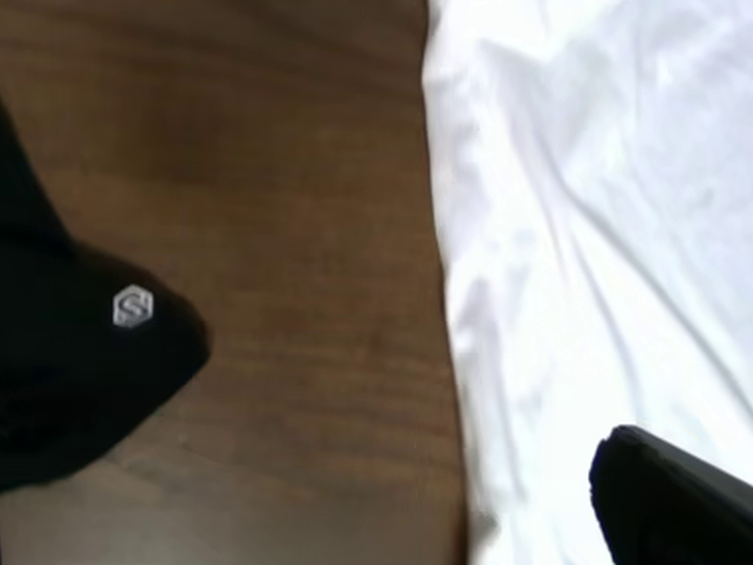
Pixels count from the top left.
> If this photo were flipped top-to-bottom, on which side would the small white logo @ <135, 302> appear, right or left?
left
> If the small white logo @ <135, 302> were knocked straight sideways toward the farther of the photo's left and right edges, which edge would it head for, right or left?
right
